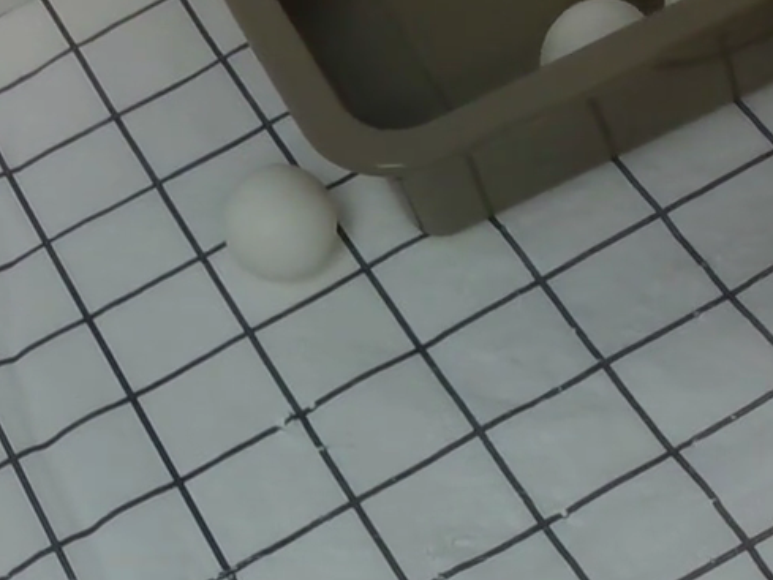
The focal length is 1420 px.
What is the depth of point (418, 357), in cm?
48.6
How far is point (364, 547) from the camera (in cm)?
46.0
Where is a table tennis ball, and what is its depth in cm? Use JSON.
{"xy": [280, 204], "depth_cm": 49.2}
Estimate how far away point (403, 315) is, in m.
0.494
